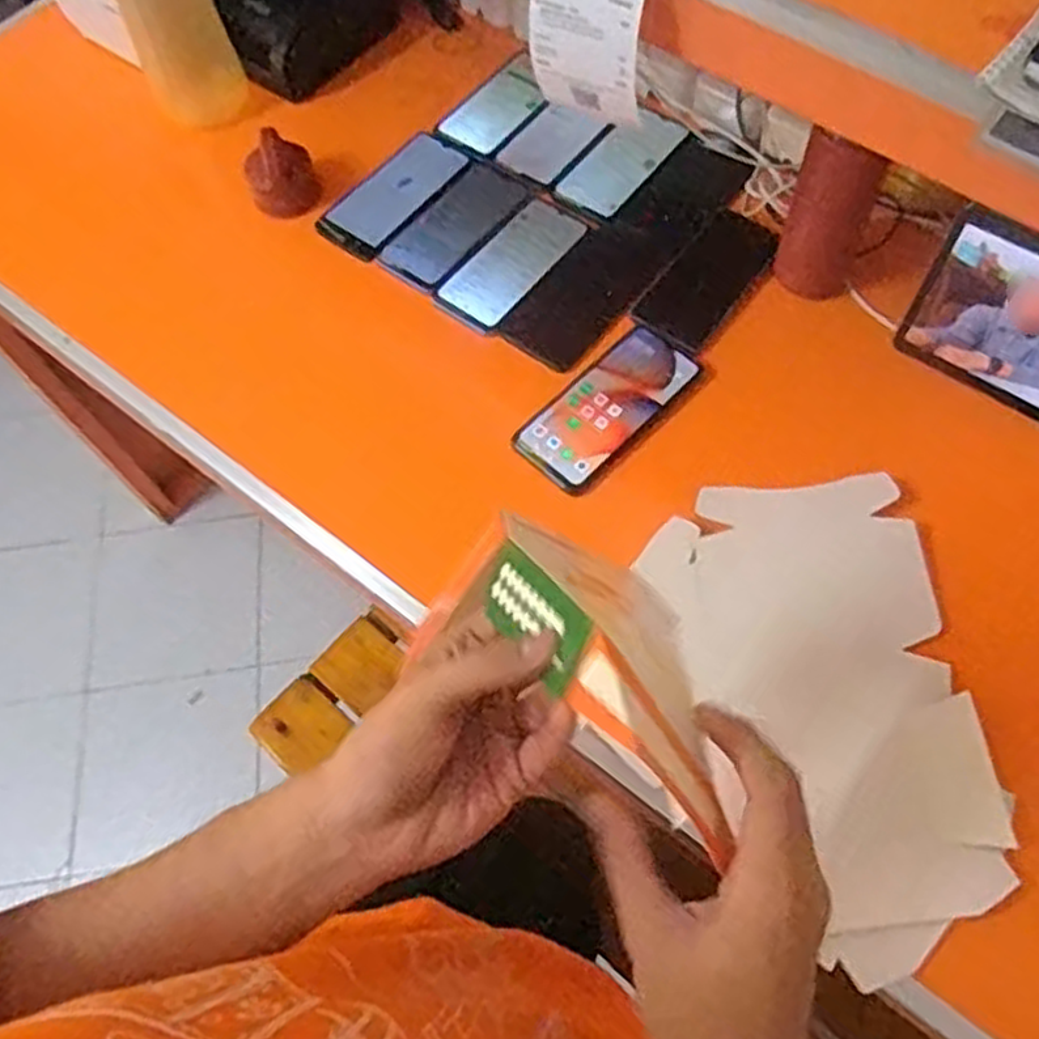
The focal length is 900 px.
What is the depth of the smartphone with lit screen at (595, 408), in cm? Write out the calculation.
Edge pixels: (541, 470), (672, 343)
True size across the line of sight ~ 16.0 cm
Apparent size = sqrt((672 - 541)**2 + (470 - 343)**2) = 182 px
Depth = focal length * true size / apparent size = 900 * 16.0 / 182 = 79.1 cm
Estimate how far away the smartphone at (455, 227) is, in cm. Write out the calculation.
Edge pixels: (399, 276), (508, 174)
True size across the line of sight ~ 14.8 cm
Apparent size = sqrt((508 - 399)**2 + (276 - 174)**2) = 149 px
Depth = focal length * true size / apparent size = 900 * 14.8 / 149 = 89.4 cm
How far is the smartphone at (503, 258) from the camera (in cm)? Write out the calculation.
Edge pixels: (561, 210), (458, 317)
True size across the line of sight ~ 14.3 cm
Apparent size = sqrt((561 - 458)**2 + (317 - 210)**2) = 149 px
Depth = focal length * true size / apparent size = 900 * 14.3 / 149 = 86.4 cm
